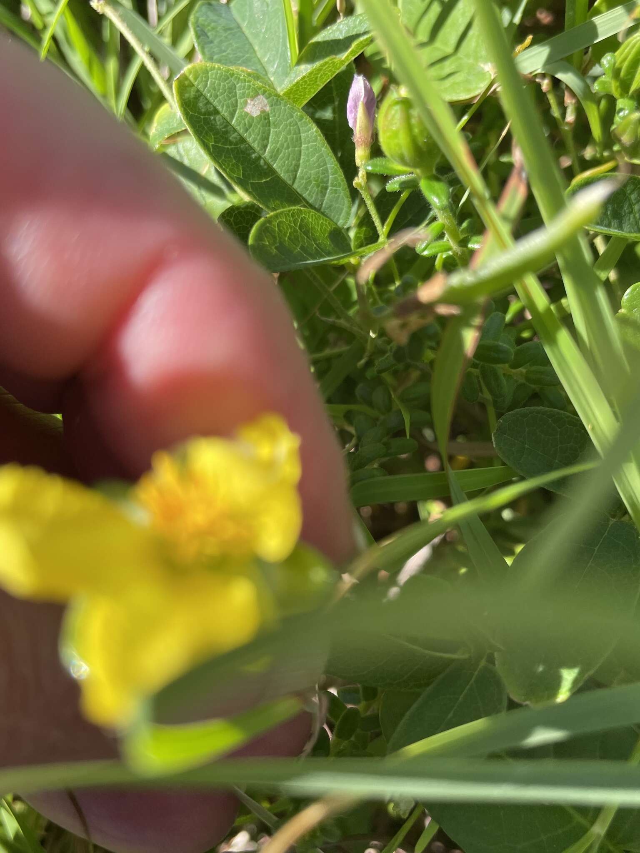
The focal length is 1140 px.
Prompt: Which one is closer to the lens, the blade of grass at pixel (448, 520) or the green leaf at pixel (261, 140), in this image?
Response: the blade of grass

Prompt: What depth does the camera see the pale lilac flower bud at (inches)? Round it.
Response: around 6 inches

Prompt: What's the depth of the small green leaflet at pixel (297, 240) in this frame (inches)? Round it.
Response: around 6 inches

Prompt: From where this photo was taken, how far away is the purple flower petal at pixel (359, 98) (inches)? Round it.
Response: around 6 inches

